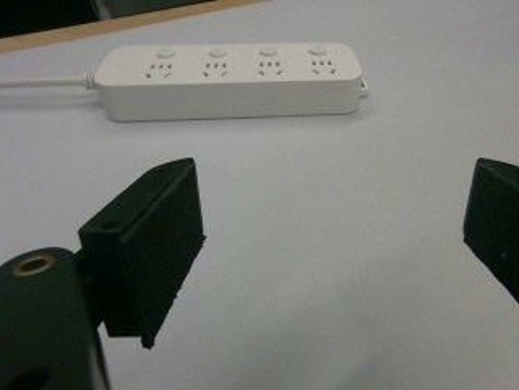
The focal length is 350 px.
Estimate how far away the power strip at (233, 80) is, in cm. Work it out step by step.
Physical size ~ 19.8 cm
Opposite edges: (94, 84), (362, 78)
Size in the image = sqrt((362 - 94)**2 + (84 - 78)**2) = 268 px
Distance = focal length * physical size / size in the image = 350 * 19.8 / 268 = 25.9 cm
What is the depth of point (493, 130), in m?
0.285
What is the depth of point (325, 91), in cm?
27.5
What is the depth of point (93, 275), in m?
0.070
